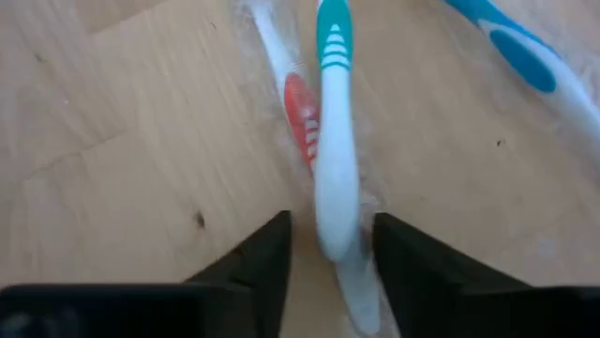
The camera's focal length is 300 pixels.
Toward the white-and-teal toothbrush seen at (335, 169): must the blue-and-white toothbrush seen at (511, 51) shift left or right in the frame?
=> left
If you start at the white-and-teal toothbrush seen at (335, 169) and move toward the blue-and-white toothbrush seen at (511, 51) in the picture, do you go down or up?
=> up
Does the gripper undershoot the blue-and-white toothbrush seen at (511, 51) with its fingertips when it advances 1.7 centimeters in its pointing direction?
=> yes
